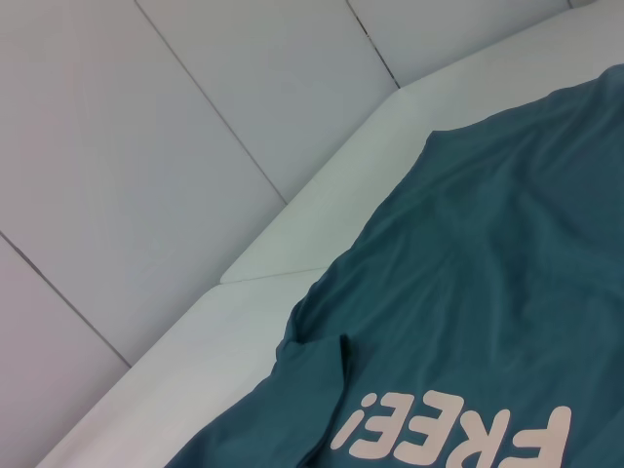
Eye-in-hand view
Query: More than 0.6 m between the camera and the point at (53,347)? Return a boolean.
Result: True
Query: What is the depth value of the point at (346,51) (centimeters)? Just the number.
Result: 116.0
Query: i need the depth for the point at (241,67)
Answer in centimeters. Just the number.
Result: 101.7
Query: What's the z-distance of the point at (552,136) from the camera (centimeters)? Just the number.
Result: 59.8
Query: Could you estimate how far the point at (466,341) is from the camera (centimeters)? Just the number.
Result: 42.4
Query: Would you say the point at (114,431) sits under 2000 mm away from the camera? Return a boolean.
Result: True
